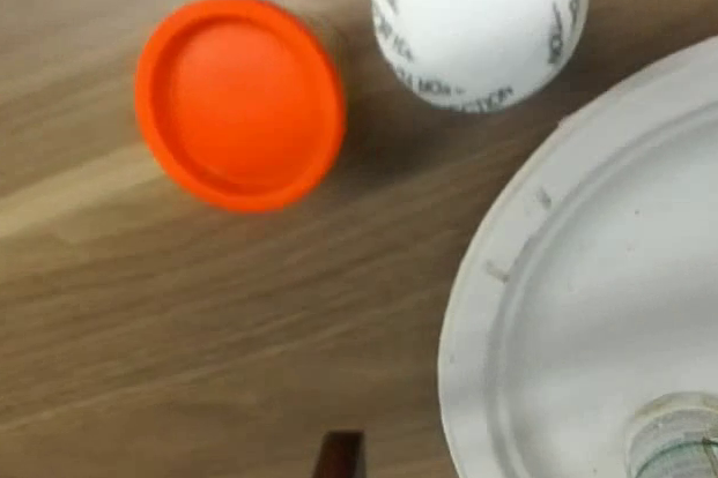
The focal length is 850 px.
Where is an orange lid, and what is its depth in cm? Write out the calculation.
Location: (238, 90)
Edges: (159, 163), (320, 42)
Span in pixels = sqrt((320 - 159)^2 + (163 - 42)^2) = 201 px
Actual span ≈ 5.1 cm
Distance = focal length * actual span / span in pixels = 850 * 5.1 / 201 = 21.6 cm
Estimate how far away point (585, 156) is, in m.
0.23
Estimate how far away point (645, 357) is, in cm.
28.0
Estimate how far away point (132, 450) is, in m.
0.32
